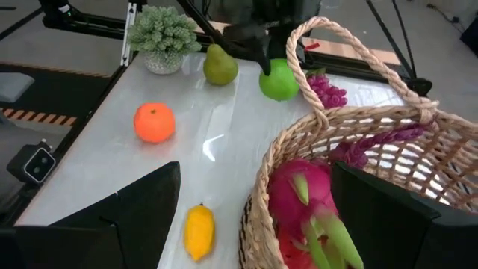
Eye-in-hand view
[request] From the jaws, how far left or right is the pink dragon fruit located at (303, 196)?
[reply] Right 6 cm
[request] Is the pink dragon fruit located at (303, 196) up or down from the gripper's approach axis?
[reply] Down
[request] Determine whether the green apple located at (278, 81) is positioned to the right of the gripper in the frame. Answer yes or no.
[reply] Yes
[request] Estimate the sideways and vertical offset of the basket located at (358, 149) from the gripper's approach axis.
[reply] Right 14 cm and down 7 cm
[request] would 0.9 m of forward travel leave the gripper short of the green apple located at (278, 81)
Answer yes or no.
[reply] No
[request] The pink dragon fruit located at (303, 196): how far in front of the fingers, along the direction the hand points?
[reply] 11 cm
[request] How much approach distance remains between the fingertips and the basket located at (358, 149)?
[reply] 18 cm
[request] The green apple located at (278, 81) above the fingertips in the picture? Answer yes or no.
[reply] Yes
